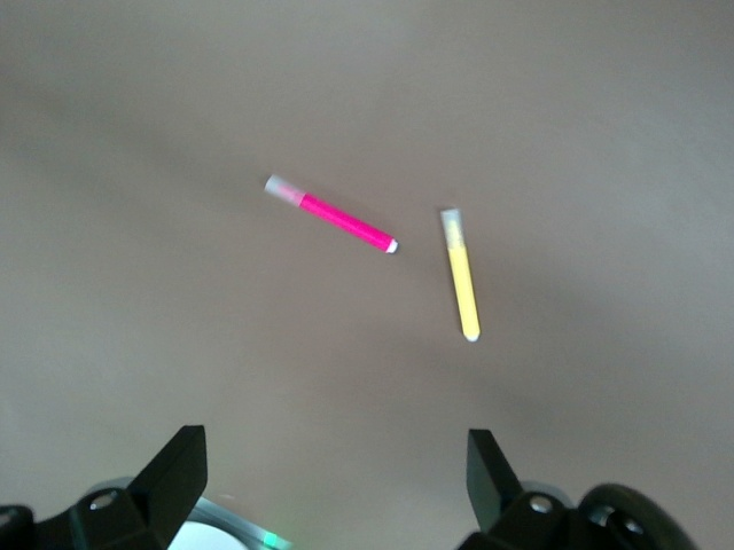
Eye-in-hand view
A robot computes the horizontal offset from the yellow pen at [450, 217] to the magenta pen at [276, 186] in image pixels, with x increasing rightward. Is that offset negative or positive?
negative

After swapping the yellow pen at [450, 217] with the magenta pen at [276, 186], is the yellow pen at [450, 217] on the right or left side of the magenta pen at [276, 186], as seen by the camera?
left

